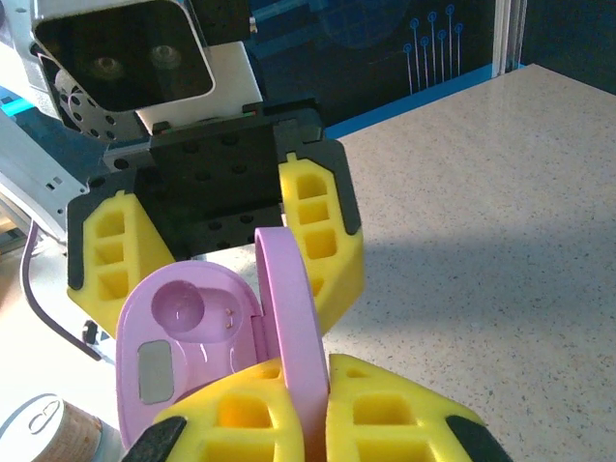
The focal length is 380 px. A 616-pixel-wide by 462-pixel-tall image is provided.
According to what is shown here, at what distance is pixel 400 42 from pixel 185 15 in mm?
732

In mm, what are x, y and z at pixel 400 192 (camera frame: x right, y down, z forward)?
(141, -58, 575)

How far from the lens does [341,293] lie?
0.127 m

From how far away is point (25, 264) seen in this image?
0.398m

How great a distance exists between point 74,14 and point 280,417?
0.359 feet

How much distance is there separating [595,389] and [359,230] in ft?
1.080

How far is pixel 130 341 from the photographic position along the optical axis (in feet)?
0.334

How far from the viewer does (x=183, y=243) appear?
19.0 centimetres

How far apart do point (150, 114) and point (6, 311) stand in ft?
2.160

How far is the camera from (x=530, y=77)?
712 millimetres

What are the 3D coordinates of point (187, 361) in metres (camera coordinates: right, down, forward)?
(-0.033, 0.036, 0.102)

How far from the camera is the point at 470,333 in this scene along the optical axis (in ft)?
1.271

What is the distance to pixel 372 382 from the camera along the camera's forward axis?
0.075 m

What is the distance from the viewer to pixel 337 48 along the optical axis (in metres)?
0.711

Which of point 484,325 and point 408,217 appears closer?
point 484,325

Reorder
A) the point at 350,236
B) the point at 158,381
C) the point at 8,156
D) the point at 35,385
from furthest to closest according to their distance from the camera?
1. the point at 35,385
2. the point at 8,156
3. the point at 350,236
4. the point at 158,381

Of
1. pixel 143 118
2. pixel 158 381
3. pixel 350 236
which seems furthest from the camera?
pixel 143 118

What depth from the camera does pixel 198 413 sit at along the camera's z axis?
0.064m

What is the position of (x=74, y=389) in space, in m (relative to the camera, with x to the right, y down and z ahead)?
(-0.292, 0.199, 0.469)

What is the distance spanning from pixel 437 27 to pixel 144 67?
77.2 centimetres

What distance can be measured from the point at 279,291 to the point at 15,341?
2.191 feet

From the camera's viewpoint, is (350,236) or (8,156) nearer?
(350,236)

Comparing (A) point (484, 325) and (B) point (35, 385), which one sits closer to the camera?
(A) point (484, 325)
